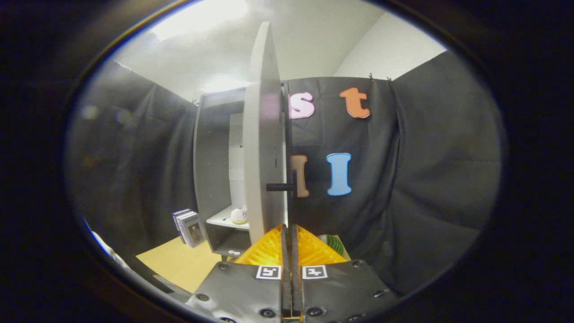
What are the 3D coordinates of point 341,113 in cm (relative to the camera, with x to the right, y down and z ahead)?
(36.3, -44.6, 94.8)

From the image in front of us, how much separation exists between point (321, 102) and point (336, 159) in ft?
1.609

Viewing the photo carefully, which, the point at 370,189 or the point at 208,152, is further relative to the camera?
the point at 370,189

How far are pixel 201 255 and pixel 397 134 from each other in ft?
5.246

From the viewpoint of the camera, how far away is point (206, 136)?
21.83 inches

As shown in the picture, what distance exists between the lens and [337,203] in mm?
1002

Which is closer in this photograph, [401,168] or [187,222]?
[187,222]

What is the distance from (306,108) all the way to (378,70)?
35.14 inches

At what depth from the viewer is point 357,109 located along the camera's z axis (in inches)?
36.28

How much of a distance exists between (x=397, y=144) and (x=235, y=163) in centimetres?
111.1

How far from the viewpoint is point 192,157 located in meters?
1.070

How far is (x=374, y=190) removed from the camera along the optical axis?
943 mm

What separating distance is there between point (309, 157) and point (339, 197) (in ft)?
1.291

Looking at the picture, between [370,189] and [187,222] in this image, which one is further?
[370,189]

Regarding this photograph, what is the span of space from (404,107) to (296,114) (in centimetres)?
83.8

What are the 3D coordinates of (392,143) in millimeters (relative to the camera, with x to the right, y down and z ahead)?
(753, -204, 888)

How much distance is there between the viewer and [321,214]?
1024mm

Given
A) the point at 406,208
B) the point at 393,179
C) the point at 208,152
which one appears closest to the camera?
the point at 208,152

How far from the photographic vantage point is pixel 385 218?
0.952 meters

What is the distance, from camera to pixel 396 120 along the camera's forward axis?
843 mm

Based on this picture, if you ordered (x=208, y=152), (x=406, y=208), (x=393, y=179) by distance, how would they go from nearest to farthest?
(x=208, y=152) → (x=406, y=208) → (x=393, y=179)

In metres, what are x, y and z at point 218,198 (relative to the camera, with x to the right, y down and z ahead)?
(-0.355, 0.178, 0.646)

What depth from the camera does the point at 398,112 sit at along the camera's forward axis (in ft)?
2.706
